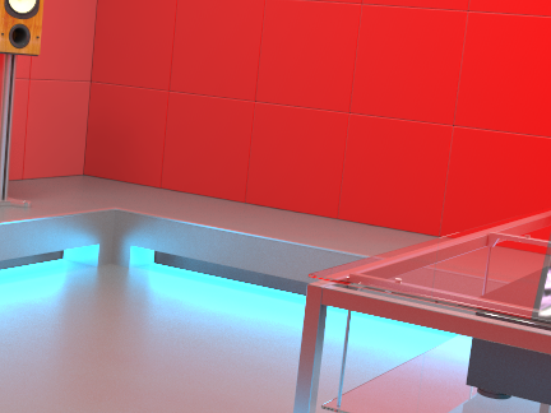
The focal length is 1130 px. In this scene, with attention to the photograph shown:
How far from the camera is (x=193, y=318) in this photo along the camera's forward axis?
4168mm

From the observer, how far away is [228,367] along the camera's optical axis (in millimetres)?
3572

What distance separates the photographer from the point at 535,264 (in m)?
1.91

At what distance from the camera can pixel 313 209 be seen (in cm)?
540

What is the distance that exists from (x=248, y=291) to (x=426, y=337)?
831mm

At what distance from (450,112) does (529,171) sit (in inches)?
17.0

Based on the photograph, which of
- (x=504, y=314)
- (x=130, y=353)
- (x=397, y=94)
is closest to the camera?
(x=504, y=314)

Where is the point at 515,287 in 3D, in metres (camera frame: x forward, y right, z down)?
(1.69, 0.35, 0.12)

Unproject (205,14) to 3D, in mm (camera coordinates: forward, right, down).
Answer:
(5593, -345, -950)

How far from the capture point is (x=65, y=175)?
5.88m

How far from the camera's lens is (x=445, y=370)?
78.3 inches

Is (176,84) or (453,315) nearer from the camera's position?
(453,315)

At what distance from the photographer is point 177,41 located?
5680 mm

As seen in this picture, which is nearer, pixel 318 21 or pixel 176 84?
pixel 318 21

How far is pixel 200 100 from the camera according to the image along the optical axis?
18.5 feet

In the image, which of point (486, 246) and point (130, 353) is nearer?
point (486, 246)

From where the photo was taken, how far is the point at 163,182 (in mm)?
5782

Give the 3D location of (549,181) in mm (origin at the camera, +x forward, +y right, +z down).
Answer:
(4876, 1153, -105)

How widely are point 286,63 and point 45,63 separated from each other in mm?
1215

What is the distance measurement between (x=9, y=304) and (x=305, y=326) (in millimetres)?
2649

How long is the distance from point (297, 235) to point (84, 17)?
6.15ft

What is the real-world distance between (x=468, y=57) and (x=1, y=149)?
2050 mm

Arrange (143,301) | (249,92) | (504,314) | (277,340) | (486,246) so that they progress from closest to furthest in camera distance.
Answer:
(504,314) < (486,246) < (277,340) < (143,301) < (249,92)
